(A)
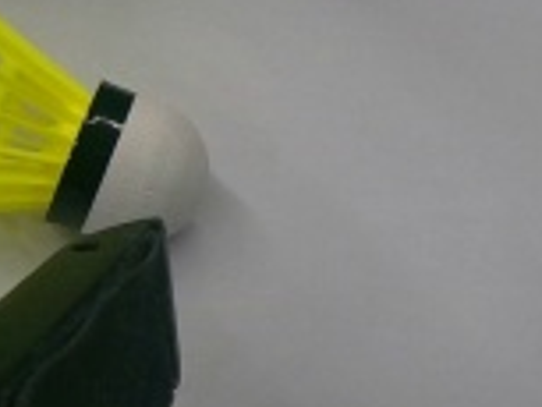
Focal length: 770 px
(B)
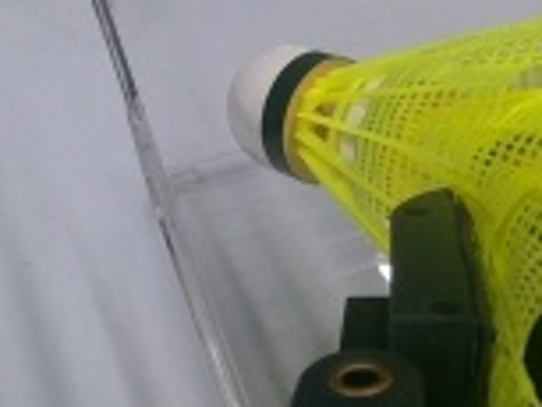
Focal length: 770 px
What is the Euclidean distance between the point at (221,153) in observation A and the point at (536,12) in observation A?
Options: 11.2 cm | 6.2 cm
11.2 cm
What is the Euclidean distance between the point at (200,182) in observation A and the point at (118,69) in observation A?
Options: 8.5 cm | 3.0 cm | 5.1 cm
5.1 cm
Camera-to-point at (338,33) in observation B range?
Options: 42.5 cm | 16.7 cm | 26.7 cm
26.7 cm
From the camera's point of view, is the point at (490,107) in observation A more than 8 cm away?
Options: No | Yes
Yes
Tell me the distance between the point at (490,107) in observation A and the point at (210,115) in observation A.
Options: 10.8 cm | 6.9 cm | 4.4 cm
6.9 cm
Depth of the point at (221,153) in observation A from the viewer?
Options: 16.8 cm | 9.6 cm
16.8 cm
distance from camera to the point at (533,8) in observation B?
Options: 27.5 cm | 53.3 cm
27.5 cm
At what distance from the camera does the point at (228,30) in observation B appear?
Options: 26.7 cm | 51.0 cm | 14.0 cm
26.7 cm
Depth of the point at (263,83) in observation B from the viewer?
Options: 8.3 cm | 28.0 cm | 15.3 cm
15.3 cm
